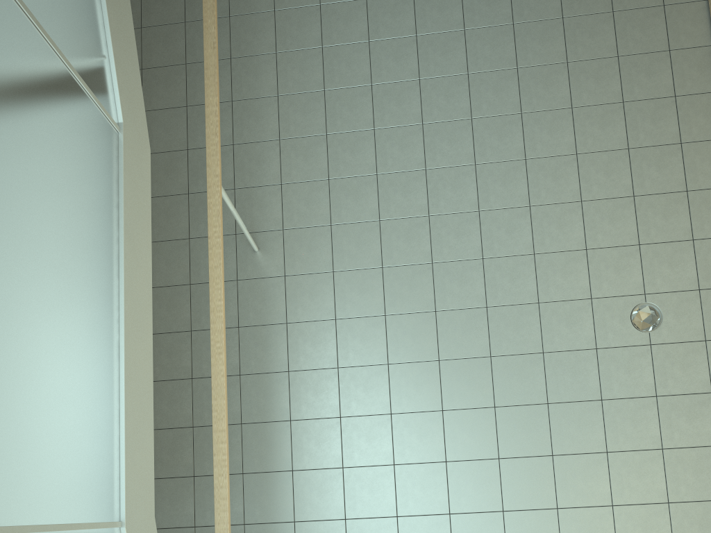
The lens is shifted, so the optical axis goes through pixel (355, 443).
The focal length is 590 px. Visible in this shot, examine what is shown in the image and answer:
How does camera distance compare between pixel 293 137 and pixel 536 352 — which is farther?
pixel 293 137

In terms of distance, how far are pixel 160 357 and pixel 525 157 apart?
2719mm

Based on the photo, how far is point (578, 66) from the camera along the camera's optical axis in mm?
3868

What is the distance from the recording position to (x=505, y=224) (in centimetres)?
379

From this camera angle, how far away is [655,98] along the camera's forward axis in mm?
3796

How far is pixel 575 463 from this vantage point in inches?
141

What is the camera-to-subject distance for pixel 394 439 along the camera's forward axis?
371 centimetres

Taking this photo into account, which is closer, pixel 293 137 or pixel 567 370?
pixel 567 370

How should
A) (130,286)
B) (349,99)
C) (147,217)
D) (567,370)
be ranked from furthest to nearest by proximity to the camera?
(349,99)
(567,370)
(147,217)
(130,286)

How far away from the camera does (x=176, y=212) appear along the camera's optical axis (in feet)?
13.2

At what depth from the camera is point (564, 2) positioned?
393 centimetres

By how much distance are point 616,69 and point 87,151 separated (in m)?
3.49

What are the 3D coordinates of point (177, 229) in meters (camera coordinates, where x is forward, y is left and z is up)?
(4.01, 1.21, 1.45)

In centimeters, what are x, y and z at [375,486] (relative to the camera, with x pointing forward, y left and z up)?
(369, -12, -27)

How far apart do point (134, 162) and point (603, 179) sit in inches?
114

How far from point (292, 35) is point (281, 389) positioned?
2497 millimetres

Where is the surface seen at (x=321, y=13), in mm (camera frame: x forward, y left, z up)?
(4087, 233, 2977)

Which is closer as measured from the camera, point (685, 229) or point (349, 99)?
point (685, 229)

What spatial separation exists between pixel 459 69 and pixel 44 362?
140 inches

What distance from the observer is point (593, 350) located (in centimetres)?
365

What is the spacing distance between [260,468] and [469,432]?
1.33m

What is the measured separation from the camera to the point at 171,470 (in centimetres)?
382

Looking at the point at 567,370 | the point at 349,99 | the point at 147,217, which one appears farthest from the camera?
the point at 349,99
